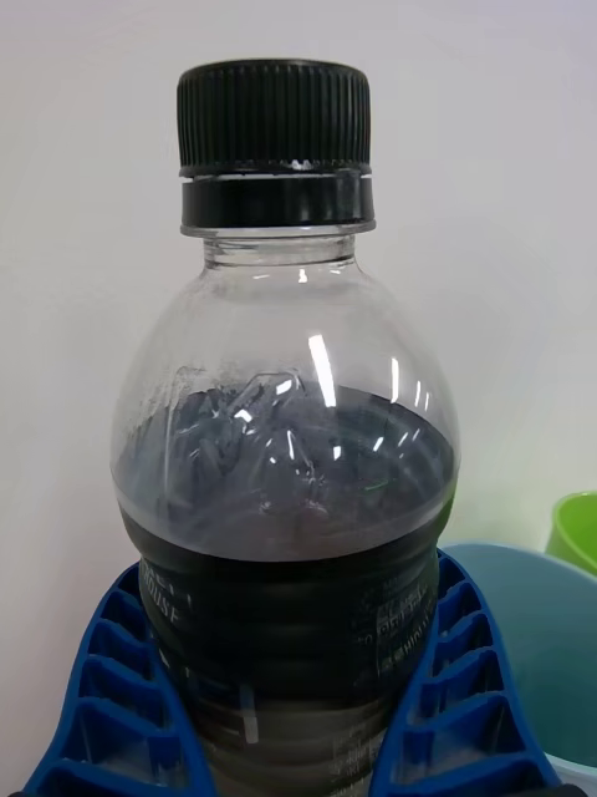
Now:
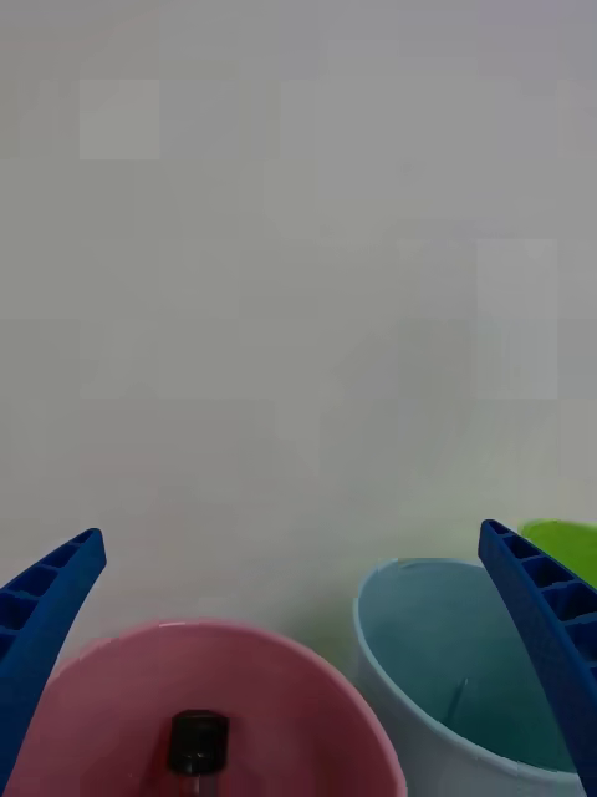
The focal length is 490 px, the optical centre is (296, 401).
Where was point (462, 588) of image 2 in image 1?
[510, 573]
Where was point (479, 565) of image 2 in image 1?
[527, 550]
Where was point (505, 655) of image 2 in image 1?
[560, 640]
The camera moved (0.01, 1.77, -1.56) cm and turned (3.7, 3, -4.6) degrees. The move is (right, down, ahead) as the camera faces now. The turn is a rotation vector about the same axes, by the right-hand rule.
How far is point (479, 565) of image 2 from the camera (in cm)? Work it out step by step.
In image 1: (527, 550)
Lens distortion: small
With the camera's turn undone = (527, 550) rotated by (-3.7, -3, 4.6) degrees = (487, 599)
Parallax in y = 599 - 565 = 34 px
Pixels from centre = 599 - 401 = 198 px
Depth = (focal length * move down - pixels from centre * move ahead) / parallax = (490 * 1.77 - 198 * (-1.56)) / 34 = (867.3 - (-308.88)) / 34 = 1176.18 / 34 = 34.6 cm
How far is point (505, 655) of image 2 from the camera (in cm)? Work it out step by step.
In image 1: (560, 640)
Lens distortion: small
With the camera's turn undone = (560, 640) rotated by (-3.7, -3, 4.6) degrees = (515, 694)
Parallax in y = 694 - 655 = 39 px
Pixels from centre = 694 - 401 = 293 px
Depth = (focal length * move down - pixels from centre * move ahead) / parallax = (490 * 1.77 - 293 * (-1.56)) / 39 = (867.3 - (-457.08)) / 39 = 1324.38 / 39 = 34.0 cm
